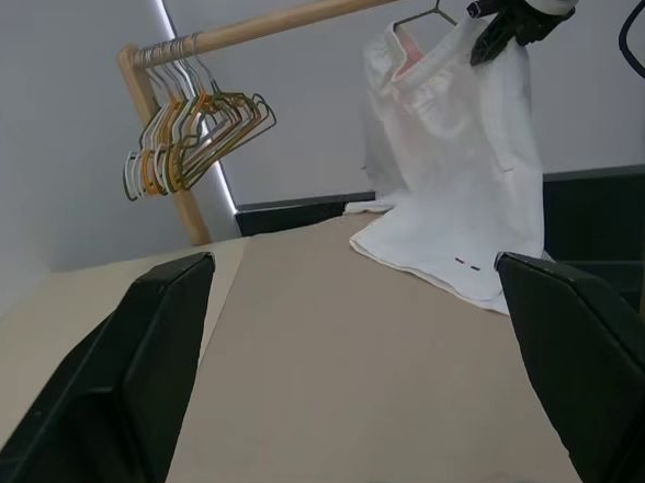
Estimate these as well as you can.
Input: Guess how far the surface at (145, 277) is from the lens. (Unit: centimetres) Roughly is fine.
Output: 8 centimeters
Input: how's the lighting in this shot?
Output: it's fairly soft and even, with a bright strip of light on the wall at the left.
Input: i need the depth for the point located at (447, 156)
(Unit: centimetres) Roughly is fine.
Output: 56 centimeters
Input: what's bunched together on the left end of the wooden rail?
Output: a bunch of empty hangers
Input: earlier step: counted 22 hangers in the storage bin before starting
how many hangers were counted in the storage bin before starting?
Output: 22 hangers
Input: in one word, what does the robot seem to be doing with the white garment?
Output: hanging
